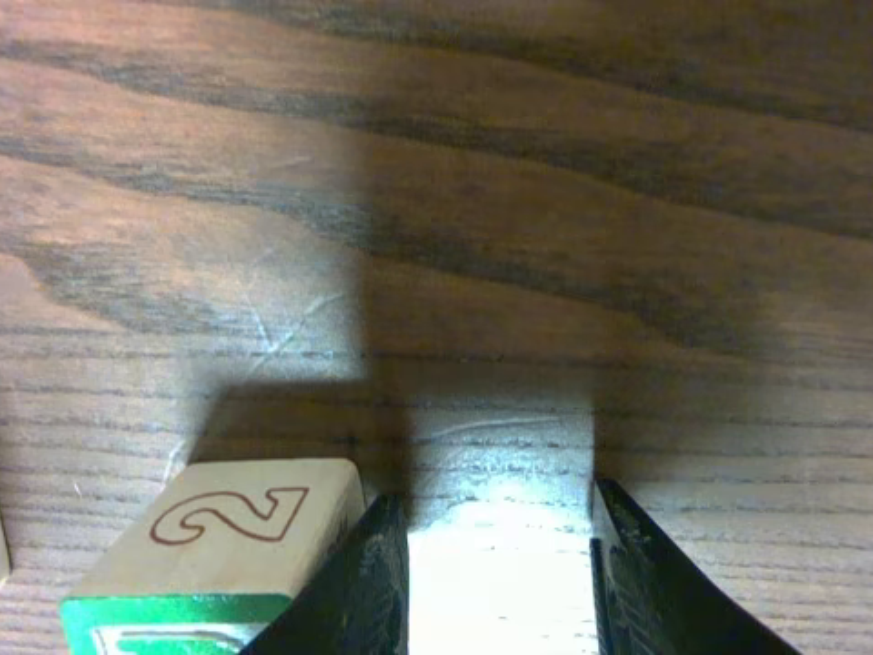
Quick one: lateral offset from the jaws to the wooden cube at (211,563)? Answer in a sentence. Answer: Measured left/right from the fingertips, the wooden cube at (211,563) sits 34 mm to the left.
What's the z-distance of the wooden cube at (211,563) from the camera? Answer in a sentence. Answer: Along the camera's viewing axis, the wooden cube at (211,563) is 74 mm out.
